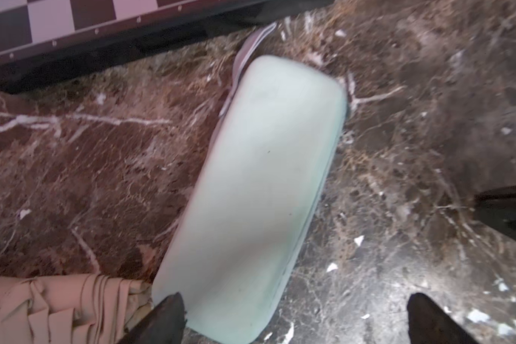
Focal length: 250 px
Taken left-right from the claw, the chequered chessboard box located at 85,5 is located 161 mm to the left.
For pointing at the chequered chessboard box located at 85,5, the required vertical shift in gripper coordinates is up.
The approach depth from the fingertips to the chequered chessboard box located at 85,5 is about 165 mm.
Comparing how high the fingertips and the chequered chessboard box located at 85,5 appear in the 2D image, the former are lower.
